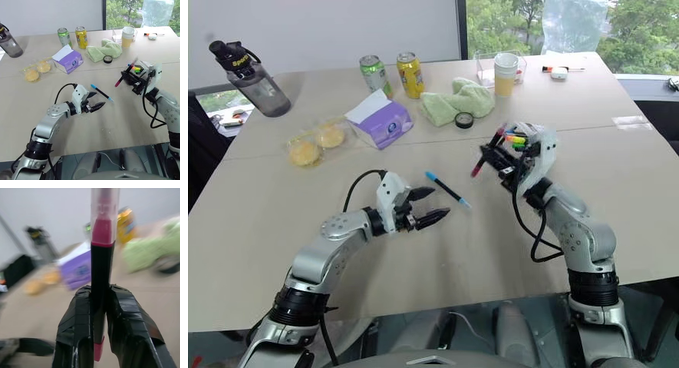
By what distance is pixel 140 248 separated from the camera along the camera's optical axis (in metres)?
0.317

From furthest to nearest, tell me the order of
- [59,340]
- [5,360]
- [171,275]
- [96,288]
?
[171,275]
[5,360]
[96,288]
[59,340]

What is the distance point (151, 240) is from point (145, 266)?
0.055m

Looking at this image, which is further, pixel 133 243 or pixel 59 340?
pixel 133 243

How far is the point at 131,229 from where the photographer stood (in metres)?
0.408

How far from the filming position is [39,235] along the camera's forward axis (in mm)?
676

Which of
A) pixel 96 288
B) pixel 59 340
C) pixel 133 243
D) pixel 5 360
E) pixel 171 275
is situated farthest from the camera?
pixel 133 243

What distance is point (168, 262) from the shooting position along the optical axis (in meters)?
0.277

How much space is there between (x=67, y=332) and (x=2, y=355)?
0.183m

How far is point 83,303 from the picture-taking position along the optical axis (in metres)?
0.073

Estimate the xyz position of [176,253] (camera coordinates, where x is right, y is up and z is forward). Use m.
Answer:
(0.161, 0.045, 0.281)

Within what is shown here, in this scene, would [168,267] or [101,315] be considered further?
[168,267]

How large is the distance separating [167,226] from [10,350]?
36.9cm

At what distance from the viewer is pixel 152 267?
0.309m

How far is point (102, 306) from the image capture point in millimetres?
83

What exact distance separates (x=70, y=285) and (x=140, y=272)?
0.556ft

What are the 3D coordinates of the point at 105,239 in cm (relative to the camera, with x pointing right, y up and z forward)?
(0.7, 1.7, 6.8)

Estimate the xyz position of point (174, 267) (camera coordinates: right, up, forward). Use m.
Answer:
(0.149, 0.018, 0.267)

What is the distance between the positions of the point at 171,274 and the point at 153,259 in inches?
1.94

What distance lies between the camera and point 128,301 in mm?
71

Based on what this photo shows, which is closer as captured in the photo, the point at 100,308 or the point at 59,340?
the point at 59,340

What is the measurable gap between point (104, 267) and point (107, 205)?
0.027 meters

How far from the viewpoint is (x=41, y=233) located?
0.683 metres
